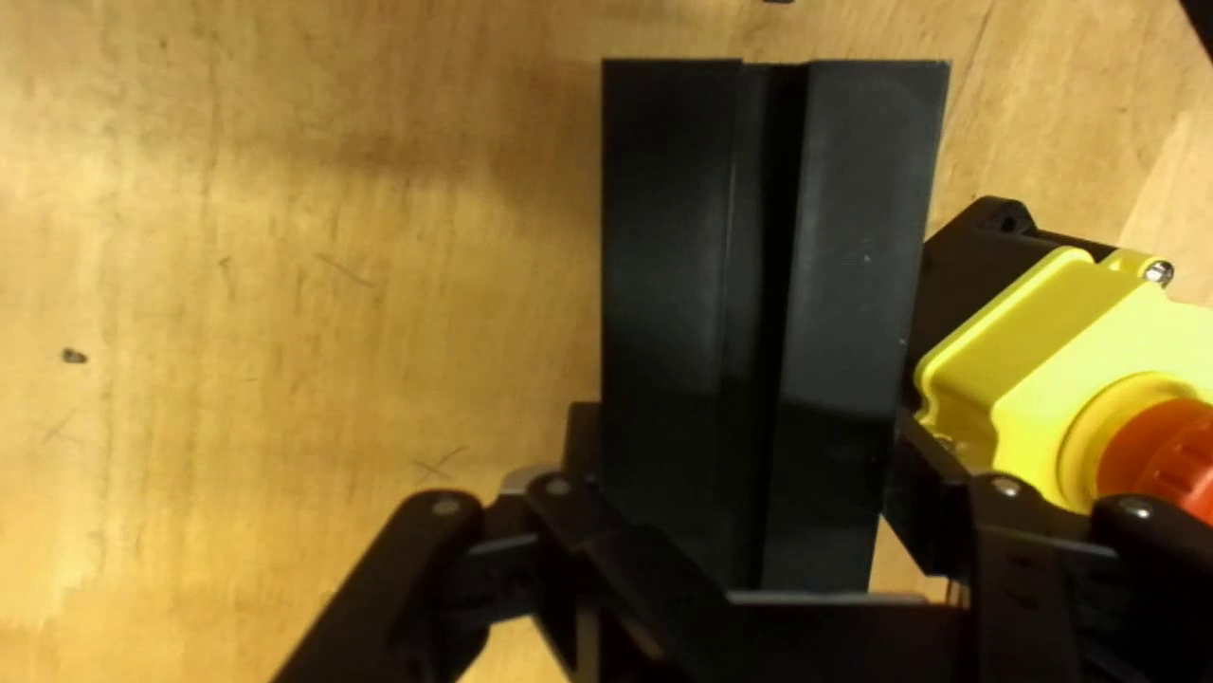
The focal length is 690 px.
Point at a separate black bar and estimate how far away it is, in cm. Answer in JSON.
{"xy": [874, 112], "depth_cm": 11.7}
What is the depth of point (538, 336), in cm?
20.9
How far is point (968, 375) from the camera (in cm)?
16.6
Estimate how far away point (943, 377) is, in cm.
17.0
